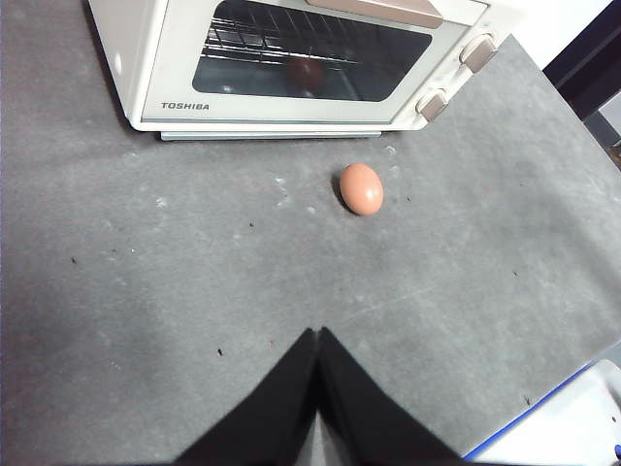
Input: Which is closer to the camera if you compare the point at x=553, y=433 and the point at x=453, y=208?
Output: Looks like the point at x=553, y=433.
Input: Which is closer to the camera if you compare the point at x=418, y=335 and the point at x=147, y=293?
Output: Looks like the point at x=147, y=293.
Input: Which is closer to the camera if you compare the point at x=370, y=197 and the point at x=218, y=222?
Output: Looks like the point at x=218, y=222.
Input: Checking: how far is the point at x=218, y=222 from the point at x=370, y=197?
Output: 165 mm
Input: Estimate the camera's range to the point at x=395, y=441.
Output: It's about 68 mm away.
